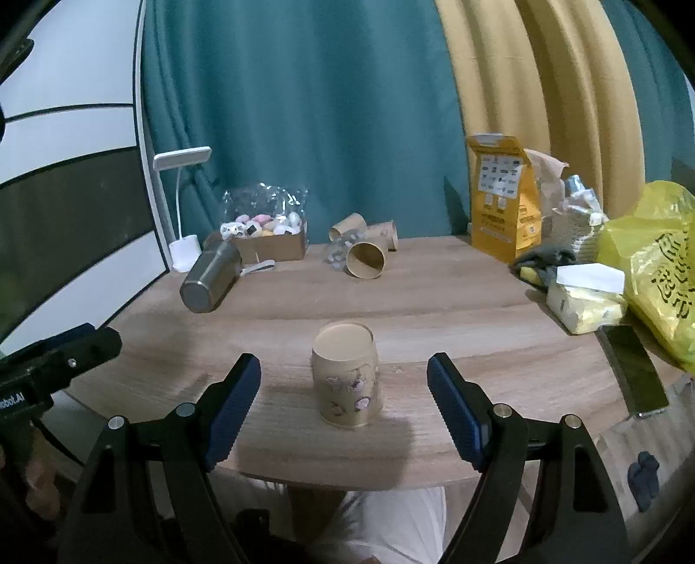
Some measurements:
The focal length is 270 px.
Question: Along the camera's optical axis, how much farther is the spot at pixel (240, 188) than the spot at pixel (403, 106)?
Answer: 10.8 centimeters

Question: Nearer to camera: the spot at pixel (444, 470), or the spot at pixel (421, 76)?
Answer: the spot at pixel (444, 470)

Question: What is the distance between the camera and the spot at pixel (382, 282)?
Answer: 48.4 centimeters

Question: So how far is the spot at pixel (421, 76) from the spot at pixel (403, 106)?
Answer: 10.2 centimeters

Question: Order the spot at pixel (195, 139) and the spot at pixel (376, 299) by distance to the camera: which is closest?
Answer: the spot at pixel (376, 299)

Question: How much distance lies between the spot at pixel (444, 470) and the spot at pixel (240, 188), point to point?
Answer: 71.0 centimeters

